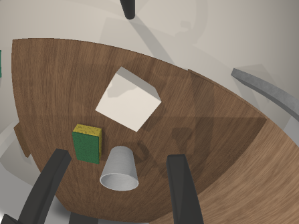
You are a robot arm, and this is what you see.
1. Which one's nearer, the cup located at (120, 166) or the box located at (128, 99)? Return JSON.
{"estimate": "box"}
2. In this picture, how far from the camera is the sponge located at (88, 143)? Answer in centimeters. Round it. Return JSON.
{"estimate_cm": 25}
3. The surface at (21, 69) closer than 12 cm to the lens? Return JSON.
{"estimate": false}
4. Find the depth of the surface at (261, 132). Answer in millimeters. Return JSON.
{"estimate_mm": 355}
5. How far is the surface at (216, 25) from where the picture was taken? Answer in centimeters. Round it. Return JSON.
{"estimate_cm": 92}
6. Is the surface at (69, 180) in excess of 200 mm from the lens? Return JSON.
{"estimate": true}
